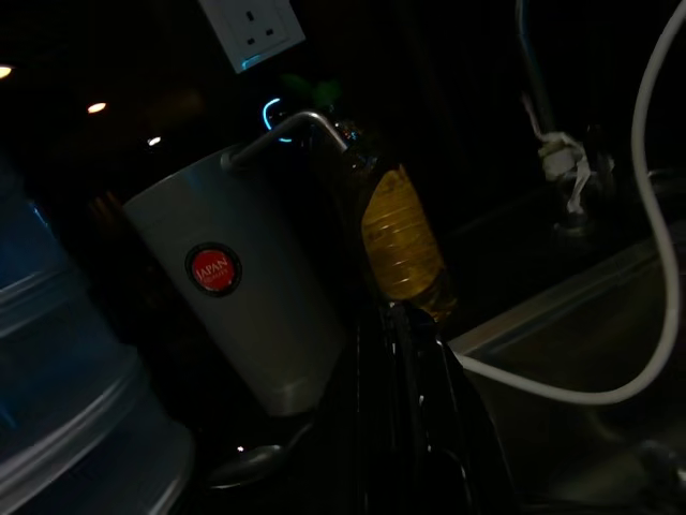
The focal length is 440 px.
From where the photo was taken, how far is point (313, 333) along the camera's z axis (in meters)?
0.398

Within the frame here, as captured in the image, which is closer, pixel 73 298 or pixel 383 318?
pixel 383 318

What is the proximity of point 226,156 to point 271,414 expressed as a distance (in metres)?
0.239

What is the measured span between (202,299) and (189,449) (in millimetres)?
145

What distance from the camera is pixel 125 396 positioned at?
0.342 m

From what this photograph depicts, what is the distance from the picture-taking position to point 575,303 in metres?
0.437

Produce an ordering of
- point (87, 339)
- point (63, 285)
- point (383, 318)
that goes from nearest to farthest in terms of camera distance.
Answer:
point (383, 318)
point (63, 285)
point (87, 339)

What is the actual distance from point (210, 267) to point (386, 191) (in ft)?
0.610

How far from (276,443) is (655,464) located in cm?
36.3

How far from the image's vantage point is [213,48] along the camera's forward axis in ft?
1.430

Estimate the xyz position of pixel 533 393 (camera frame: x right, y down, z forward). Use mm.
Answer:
(168, 125, 400)

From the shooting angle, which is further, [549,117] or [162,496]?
[549,117]

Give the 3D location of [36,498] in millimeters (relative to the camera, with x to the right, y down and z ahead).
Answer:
(-206, 160, 291)

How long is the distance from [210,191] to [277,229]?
6.5cm

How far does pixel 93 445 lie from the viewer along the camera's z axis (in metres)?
0.307

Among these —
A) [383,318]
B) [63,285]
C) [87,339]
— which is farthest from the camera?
[87,339]

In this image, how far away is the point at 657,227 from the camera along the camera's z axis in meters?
0.432

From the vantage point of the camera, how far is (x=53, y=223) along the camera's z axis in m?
0.411

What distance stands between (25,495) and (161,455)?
13.5 cm

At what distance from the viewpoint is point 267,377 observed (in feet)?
1.290

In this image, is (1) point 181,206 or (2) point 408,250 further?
(2) point 408,250

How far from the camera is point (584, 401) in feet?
1.316

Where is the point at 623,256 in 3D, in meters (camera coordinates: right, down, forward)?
(0.282, 0.001, 0.451)
